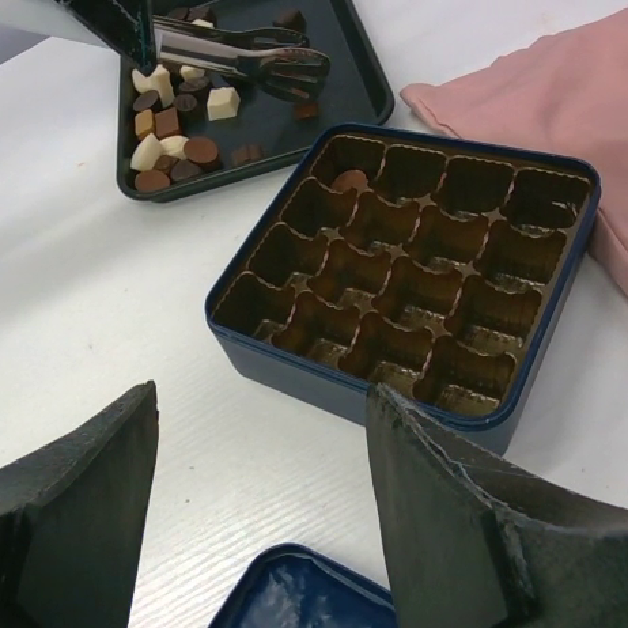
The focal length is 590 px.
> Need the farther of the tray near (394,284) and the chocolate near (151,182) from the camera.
The chocolate
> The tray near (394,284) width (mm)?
Approximately 186 millimeters
